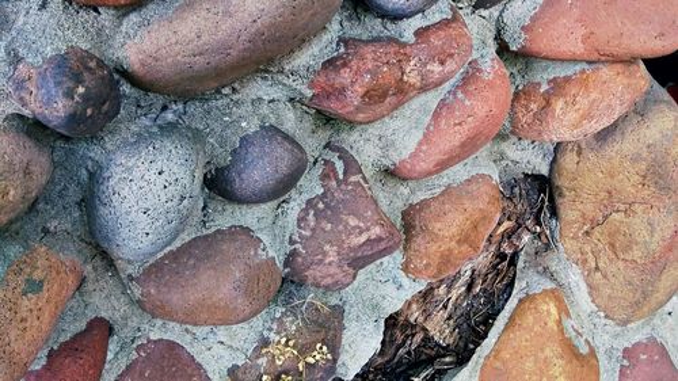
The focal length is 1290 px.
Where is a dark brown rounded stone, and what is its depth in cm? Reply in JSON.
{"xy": [210, 279], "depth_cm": 148.5}
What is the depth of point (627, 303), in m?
1.850
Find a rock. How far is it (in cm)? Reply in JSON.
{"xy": [389, 71], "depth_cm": 147.6}
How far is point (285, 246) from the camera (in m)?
1.545
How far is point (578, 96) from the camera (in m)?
1.675
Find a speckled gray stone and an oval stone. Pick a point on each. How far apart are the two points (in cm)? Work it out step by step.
Speckled gray stone: pixel (147, 191), depth ≈ 136.5 cm
Oval stone: pixel (259, 167), depth ≈ 145.4 cm
Offset across the image ≈ 11.7 cm
Depth offset = 145.4 - 136.5 = 8.9 cm
Straight-line distance = √(offset across the image² + depth offset²) = √(11.7² + 8.9²) = 14.7 cm
